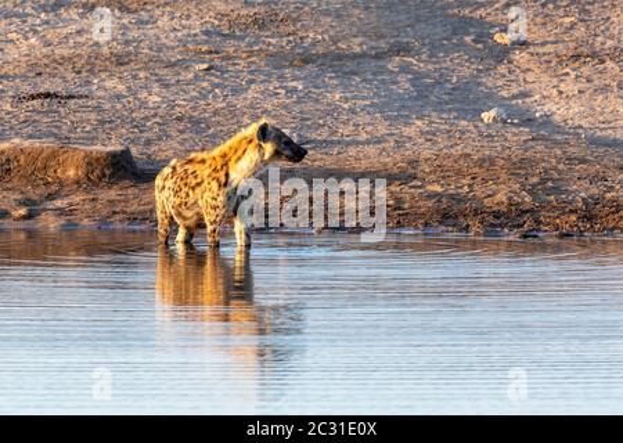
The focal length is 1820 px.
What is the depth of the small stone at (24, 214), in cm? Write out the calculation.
Edges: (10, 215), (35, 212)
Real span ~ 22.8 cm
Span in the image = sqrt((35 - 10)**2 + (215 - 212)**2) = 25 px
Depth = focal length * real span / span in the image = 1820 * 22.8 / 25 = 1659.8 cm
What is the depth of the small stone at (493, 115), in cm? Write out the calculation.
Edges: (480, 117), (506, 113)
Real span ~ 27.7 cm
Span in the image = sqrt((506 - 480)**2 + (117 - 113)**2) = 26 px
Depth = focal length * real span / span in the image = 1820 * 27.7 / 26 = 1939.0 cm
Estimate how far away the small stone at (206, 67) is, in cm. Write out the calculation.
Edges: (195, 67), (214, 67)
Real span ~ 21.0 cm
Span in the image = 214 - 195 = 19 px
Depth = focal length * real span / span in the image = 1820 * 21.0 / 19 = 2011.6 cm
